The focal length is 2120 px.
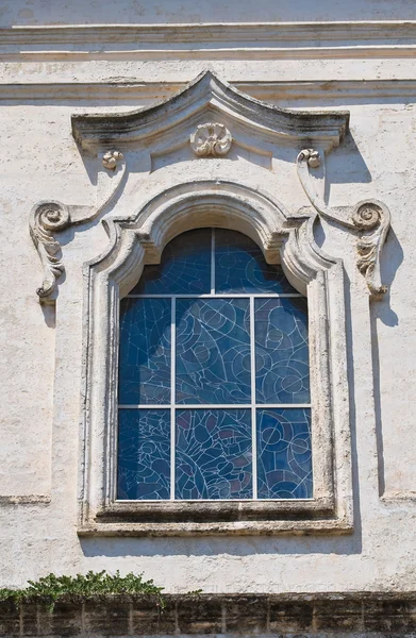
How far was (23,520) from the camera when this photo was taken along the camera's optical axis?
47.9 ft

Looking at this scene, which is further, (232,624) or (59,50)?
(59,50)

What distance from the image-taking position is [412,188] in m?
15.8

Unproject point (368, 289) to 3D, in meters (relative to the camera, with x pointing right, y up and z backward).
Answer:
(1.16, 0.21, -15.34)

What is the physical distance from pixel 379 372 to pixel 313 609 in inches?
87.3

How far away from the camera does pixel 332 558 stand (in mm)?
14391

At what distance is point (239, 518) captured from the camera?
47.5 ft

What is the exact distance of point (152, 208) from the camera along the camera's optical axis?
1566 centimetres

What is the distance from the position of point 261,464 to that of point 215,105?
2.80 m

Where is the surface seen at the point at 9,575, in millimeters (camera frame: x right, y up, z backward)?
(-1348, -1741, -14383)

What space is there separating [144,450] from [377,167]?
280cm

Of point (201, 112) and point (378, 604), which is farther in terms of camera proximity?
point (201, 112)

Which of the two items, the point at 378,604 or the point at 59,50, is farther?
the point at 59,50

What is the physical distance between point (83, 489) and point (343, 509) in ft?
5.86

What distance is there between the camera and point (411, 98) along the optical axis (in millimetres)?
16094

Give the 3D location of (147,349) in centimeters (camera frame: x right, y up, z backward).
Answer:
(-44, -22, -1544)

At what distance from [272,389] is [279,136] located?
1.97 meters

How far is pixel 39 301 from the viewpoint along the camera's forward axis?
1539 centimetres

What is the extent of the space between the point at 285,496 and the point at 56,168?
3.07 m

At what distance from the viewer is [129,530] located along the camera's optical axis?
14.4 m

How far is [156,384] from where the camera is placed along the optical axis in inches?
602
